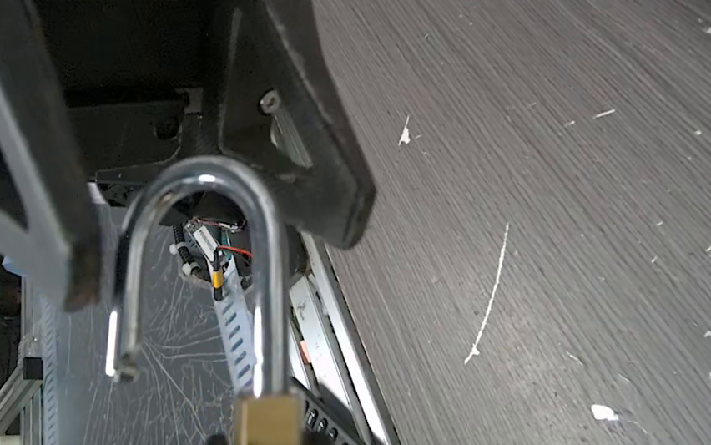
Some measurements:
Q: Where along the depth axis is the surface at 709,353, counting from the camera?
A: 27.6cm
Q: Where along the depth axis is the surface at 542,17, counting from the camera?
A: 34.5cm
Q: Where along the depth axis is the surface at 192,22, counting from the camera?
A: 14.7cm
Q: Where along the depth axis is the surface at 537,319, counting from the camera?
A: 32.5cm
